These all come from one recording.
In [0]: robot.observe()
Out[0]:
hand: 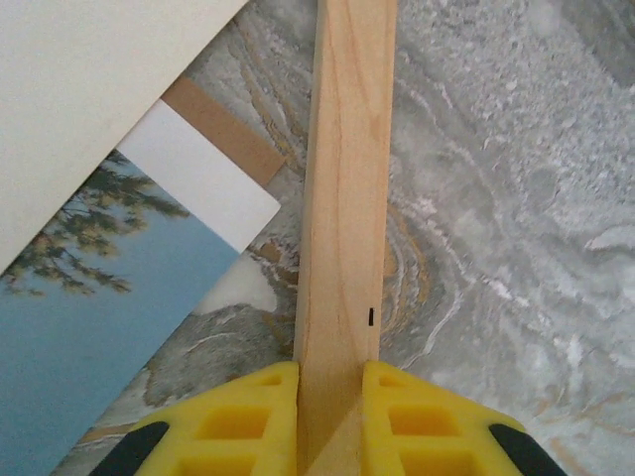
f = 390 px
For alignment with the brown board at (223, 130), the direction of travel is left.
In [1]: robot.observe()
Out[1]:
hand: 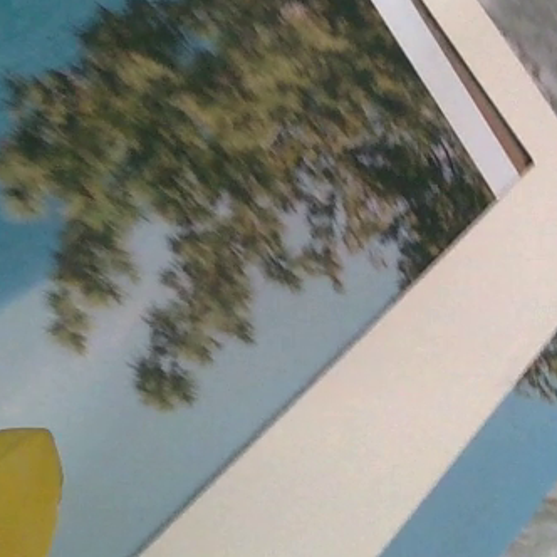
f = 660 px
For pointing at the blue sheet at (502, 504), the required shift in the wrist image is down.
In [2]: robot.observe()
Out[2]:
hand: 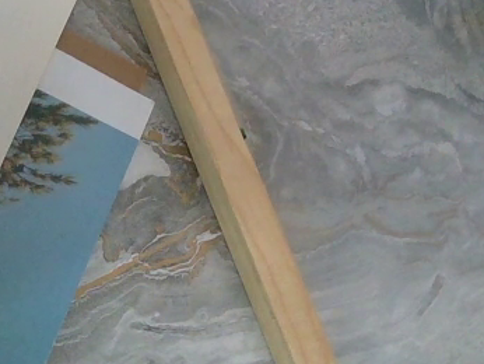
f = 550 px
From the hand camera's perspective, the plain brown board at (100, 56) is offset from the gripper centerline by 0.7 cm up.
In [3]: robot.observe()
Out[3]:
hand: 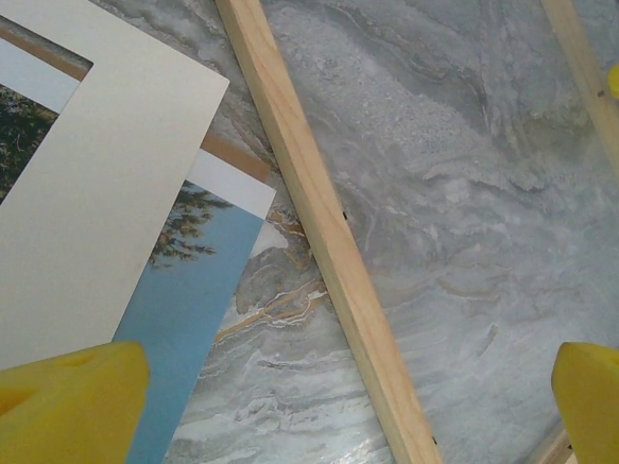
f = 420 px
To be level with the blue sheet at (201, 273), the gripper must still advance 7.2 cm.
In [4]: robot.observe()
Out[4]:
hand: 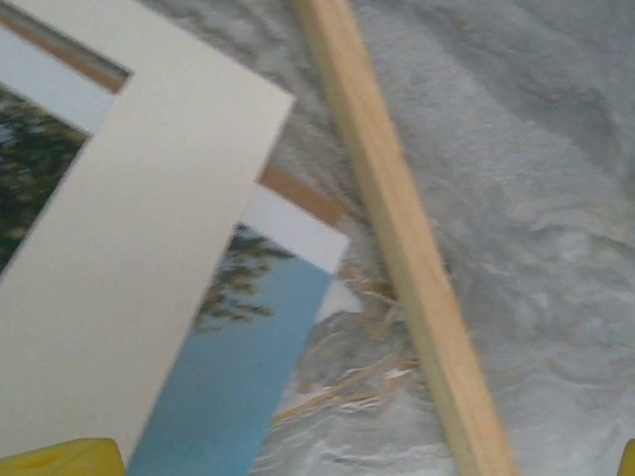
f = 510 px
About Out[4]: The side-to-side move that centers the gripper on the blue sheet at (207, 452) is 4.8 cm to the left.
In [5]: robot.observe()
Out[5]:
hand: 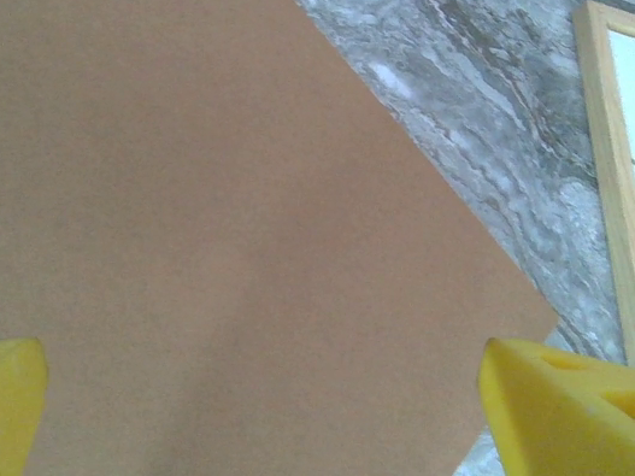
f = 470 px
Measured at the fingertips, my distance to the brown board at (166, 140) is 16.8 cm.
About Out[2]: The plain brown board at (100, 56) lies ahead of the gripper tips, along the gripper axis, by 11.6 cm.
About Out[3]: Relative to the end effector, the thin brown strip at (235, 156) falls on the left.
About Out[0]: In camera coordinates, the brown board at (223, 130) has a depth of 9.8 cm.
